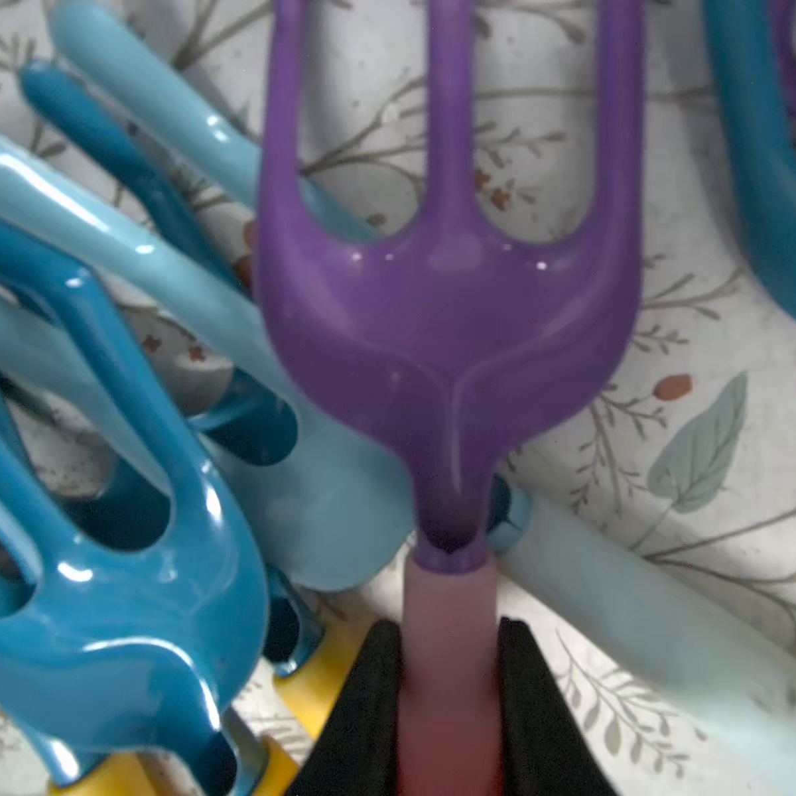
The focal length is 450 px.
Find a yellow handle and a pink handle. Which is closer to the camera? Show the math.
Yellow handle: pixel (309, 692), depth ~ 9.9 cm
Pink handle: pixel (450, 700), depth ~ 7.4 cm
Depths: 7.4 < 9.9
Answer: pink handle
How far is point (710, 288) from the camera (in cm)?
9.7
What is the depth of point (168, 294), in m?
0.081
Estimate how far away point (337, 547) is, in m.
0.088
